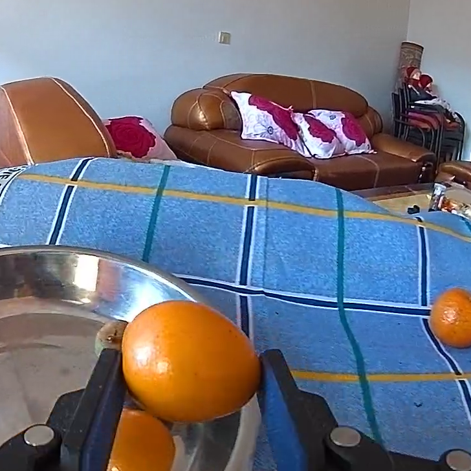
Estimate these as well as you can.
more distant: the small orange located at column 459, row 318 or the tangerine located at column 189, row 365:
the small orange
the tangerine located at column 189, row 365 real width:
38 mm
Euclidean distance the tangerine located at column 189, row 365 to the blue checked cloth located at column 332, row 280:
230 mm
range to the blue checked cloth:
301 mm
